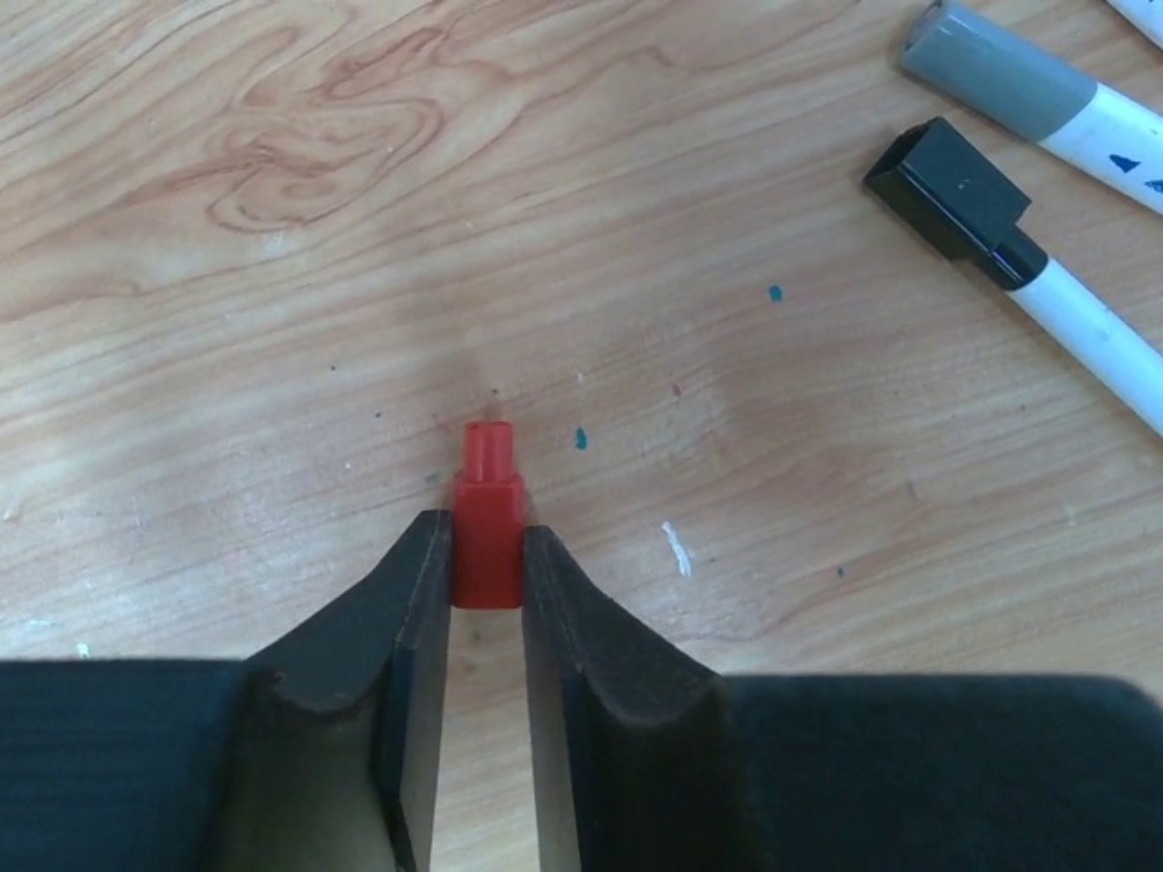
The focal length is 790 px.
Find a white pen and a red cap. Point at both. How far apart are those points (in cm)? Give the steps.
White pen: at (1140, 153), depth ≈ 13.6 cm
Red cap: at (487, 485), depth ≈ 14.2 cm
Gap across the image ≈ 12.9 cm
Depth gap = 14.2 - 13.6 = 0.6 cm
Total distance = √(gap across the image² + depth gap²) = √(12.9² + 0.6²) = 12.9 cm
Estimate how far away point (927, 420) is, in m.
0.151
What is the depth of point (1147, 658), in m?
0.159
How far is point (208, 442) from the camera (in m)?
0.150
